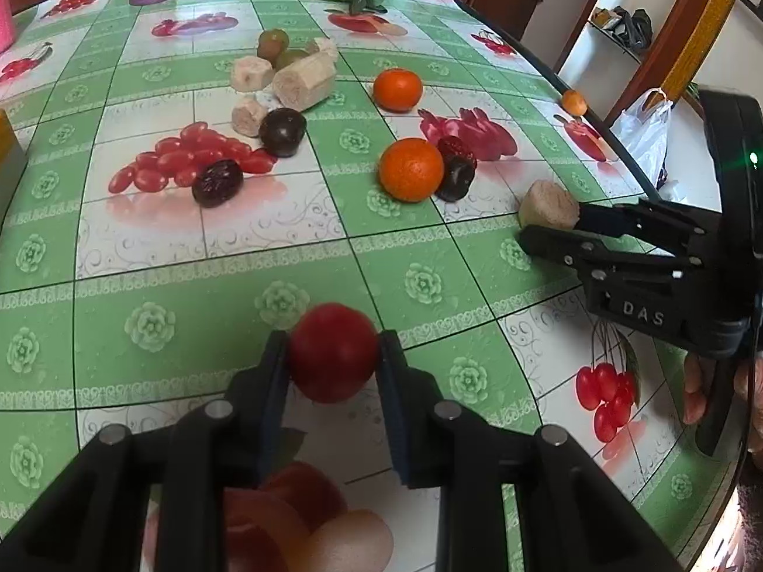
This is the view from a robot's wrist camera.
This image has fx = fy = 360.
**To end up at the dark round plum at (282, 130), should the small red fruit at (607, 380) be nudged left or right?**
Left

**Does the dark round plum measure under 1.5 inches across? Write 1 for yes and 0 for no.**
1

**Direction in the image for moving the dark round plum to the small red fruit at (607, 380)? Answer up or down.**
Down

